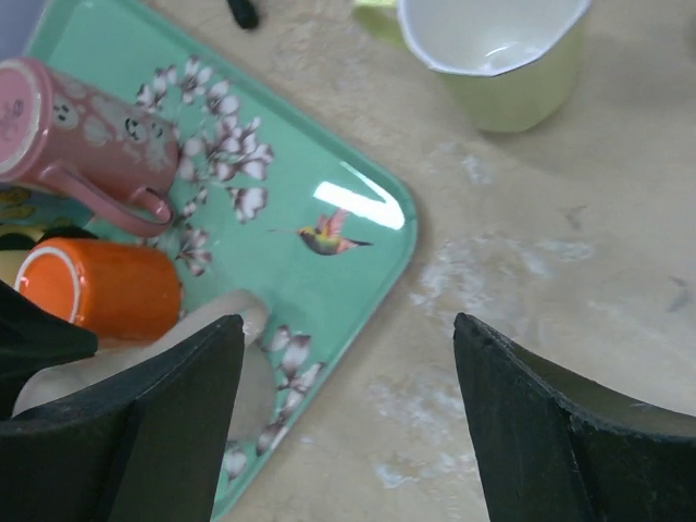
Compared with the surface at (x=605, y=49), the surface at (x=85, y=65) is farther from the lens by 176 millimeters.
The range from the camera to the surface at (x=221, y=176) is 383 millimeters.
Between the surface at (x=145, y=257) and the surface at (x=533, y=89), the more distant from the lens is the surface at (x=145, y=257).
